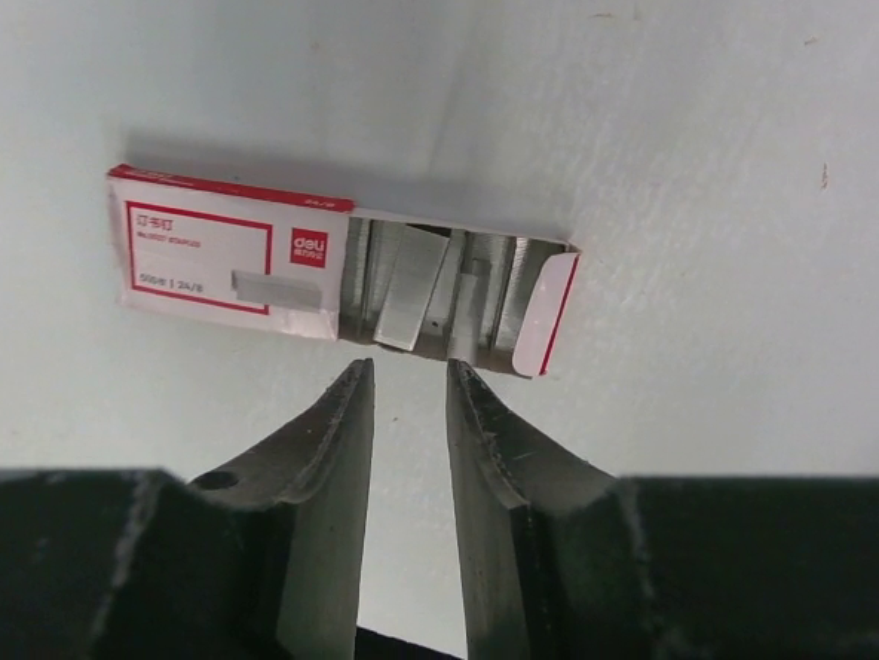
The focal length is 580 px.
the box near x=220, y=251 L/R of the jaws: left
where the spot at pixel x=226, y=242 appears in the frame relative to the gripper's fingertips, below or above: above
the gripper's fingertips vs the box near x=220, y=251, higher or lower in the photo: lower
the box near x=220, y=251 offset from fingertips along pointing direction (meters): 0.031
